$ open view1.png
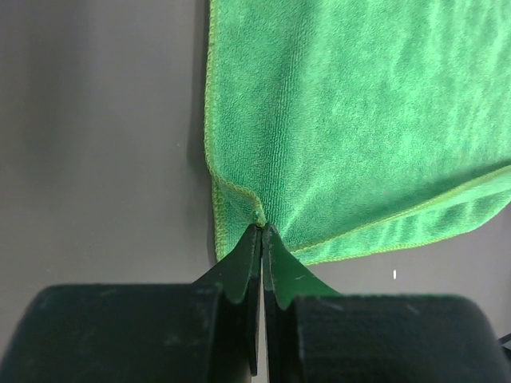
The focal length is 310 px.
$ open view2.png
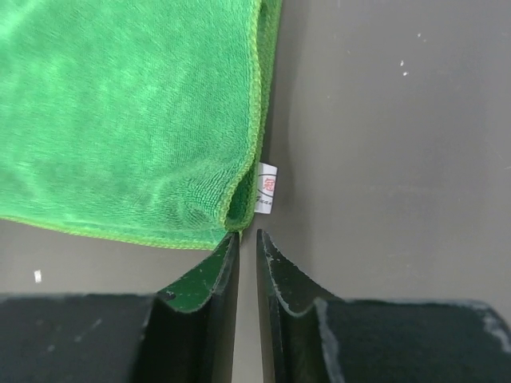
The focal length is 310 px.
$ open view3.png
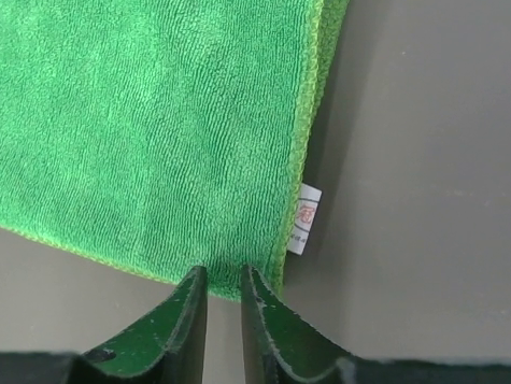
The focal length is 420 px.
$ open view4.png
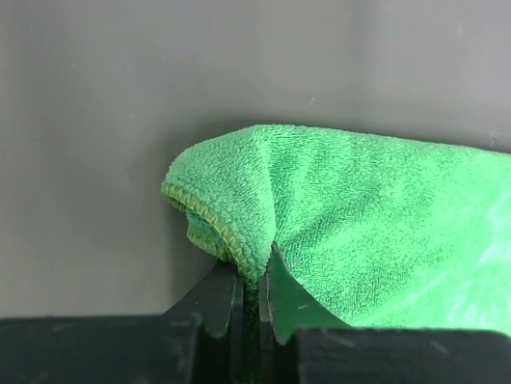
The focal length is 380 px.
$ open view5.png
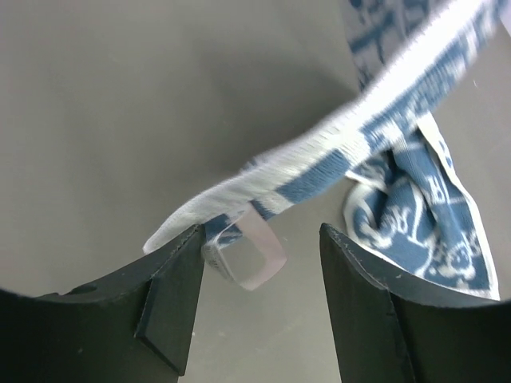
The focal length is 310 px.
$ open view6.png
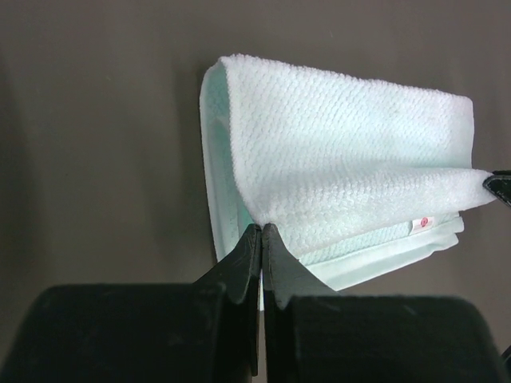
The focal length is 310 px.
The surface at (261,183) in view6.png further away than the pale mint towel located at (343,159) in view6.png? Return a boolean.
false
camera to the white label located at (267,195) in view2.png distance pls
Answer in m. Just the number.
0.165
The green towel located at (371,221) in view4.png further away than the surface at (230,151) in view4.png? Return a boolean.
true
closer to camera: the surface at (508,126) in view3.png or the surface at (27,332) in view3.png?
surface at (508,126) in view3.png
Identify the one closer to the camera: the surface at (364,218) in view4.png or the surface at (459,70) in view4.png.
surface at (364,218) in view4.png
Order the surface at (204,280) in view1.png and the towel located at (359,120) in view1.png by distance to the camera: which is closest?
surface at (204,280) in view1.png
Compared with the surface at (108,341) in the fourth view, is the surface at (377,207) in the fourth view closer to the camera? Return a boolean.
false
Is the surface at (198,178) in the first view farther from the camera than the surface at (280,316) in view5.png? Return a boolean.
false
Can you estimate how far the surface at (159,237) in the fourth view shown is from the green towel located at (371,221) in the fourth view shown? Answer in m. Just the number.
0.082
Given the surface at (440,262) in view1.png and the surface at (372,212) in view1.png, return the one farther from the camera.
surface at (440,262) in view1.png
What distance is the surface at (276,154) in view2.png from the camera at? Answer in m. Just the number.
0.164
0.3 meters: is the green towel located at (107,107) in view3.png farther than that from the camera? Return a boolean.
false
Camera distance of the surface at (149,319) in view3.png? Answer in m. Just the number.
0.091
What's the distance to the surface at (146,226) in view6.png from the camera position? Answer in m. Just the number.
0.165
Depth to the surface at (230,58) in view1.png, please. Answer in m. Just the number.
0.154
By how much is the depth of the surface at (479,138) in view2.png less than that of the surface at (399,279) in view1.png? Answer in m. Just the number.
0.105
